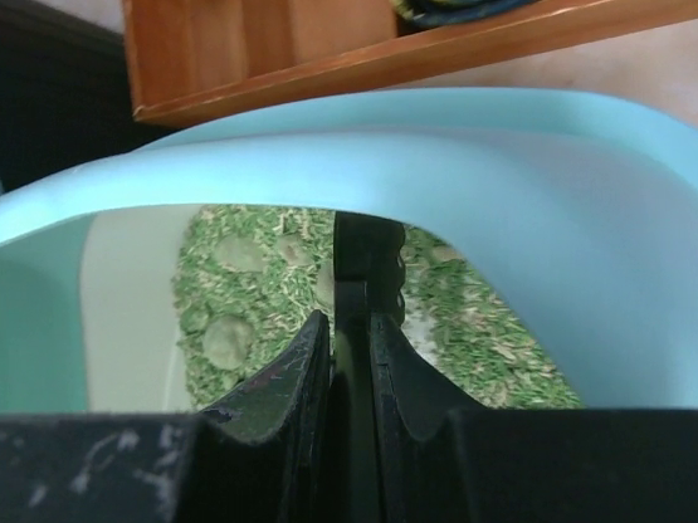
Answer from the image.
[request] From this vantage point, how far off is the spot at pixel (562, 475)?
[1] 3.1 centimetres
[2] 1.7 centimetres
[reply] [1] 3.1 centimetres
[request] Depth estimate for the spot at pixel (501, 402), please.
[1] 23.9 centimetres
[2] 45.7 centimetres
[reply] [1] 23.9 centimetres
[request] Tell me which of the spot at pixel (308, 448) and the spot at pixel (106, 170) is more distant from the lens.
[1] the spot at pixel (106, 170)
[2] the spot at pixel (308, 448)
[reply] [1] the spot at pixel (106, 170)
